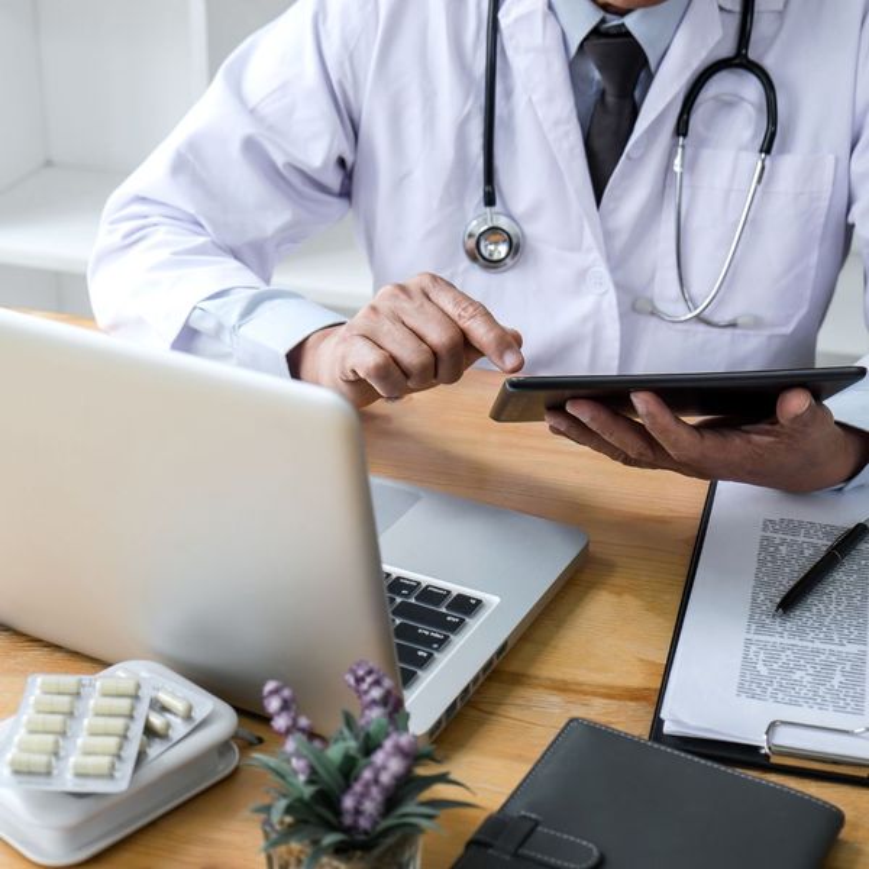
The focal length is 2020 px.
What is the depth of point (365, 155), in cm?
139.9
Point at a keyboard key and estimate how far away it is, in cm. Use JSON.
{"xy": [429, 617], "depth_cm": 97.1}
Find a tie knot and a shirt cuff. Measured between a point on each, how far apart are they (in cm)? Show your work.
Tie knot: pixel (616, 60), depth ≈ 131.7 cm
Shirt cuff: pixel (252, 328), depth ≈ 120.9 cm
Offset in the image plane ≈ 29.0 cm
Depth offset = 131.7 - 120.9 = 10.8 cm
Total distance = sqrt(offset in the image plane^2 + depth offset^2) = sqrt(29.0^2 + 10.8^2) = 30.9 cm
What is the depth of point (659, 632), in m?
0.997
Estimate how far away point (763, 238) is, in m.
1.357
